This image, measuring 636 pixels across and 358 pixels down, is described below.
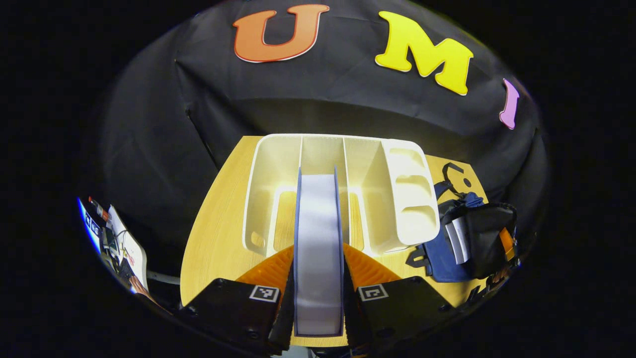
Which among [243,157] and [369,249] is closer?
[369,249]

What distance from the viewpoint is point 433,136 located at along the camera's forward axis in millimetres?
454

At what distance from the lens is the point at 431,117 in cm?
39.2

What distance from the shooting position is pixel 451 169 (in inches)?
20.21

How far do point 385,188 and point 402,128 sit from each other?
1.085ft

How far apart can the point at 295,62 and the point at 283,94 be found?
12.7 centimetres

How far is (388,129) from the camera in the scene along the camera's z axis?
0.476 metres

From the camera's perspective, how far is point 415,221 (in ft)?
0.810

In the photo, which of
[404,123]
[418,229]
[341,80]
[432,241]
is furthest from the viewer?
[404,123]

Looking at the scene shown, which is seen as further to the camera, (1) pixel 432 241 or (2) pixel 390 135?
(2) pixel 390 135

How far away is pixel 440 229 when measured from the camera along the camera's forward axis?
0.310 meters

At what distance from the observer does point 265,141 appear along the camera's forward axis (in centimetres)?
28.5

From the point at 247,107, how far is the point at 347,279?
0.584 meters

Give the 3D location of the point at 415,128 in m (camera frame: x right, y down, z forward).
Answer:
(0.344, -0.211, 0.447)

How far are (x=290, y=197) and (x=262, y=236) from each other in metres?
0.143

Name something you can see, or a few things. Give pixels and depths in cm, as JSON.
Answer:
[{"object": "blue fabric schoolbag", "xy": [437, 253], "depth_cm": 28.2}, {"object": "light wooden table", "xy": [218, 223], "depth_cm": 34.3}]

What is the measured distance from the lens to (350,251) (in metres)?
0.122

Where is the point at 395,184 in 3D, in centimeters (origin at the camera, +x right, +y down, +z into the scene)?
(14.6, 0.7, 26.7)
